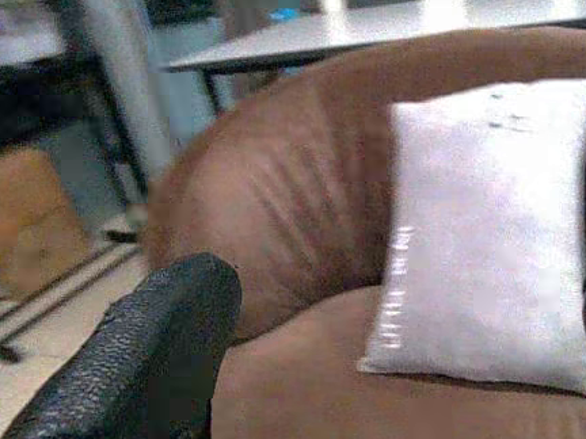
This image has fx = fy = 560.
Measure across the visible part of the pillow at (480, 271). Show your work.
Physical size ≈ 38.0 cm
Endpoints: (480, 379), (482, 88)
Apparent size = sqrt((482 - 480)^2 + (379 - 88)^2) = 291 px
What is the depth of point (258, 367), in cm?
75.9
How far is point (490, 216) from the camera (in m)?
0.65
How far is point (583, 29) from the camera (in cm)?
90.2
